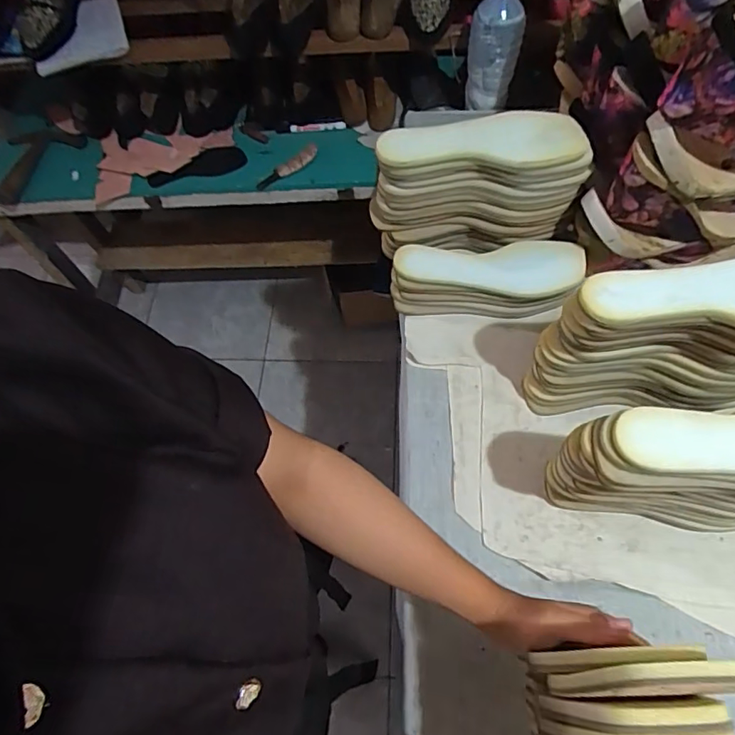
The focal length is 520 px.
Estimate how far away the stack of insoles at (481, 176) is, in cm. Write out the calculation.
Endpoints: (369, 204), (592, 167)
Physical size ≈ 29.0 cm
Size in the image = √((592 - 369)² + (204 - 167)²) = 226 px
Depth = focal length · physical size / size in the image = 520 · 29.0 / 226 = 66.7 cm
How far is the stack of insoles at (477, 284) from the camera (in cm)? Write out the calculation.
Endpoints: (391, 278), (584, 278)
Physical size ≈ 25.8 cm
Size in the image = 584 - 391 = 193 px
Depth = focal length · physical size / size in the image = 520 · 25.8 / 193 = 69.5 cm
